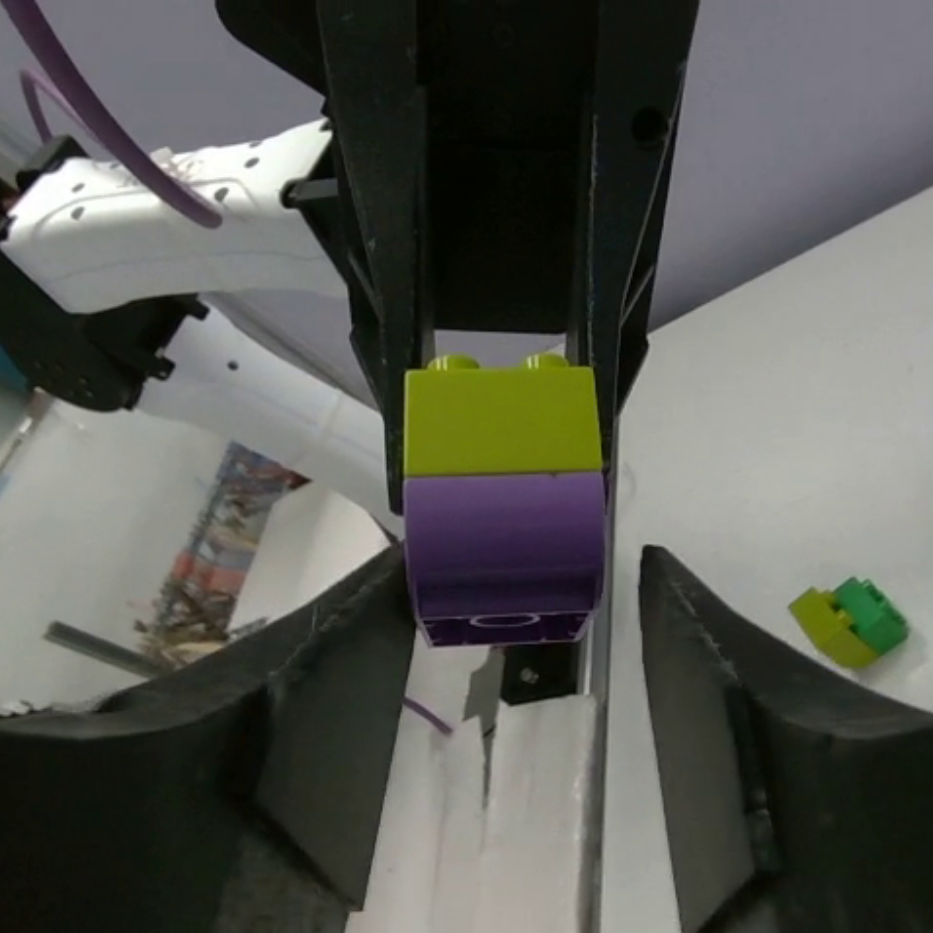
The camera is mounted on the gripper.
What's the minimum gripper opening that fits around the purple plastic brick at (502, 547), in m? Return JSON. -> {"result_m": 0.031}
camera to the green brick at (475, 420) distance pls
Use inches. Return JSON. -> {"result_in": 4.9}
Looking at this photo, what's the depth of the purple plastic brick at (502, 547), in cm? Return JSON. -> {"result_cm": 12.0}
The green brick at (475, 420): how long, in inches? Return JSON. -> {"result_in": 1.2}
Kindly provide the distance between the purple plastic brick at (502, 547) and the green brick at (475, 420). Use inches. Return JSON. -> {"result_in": 0.8}
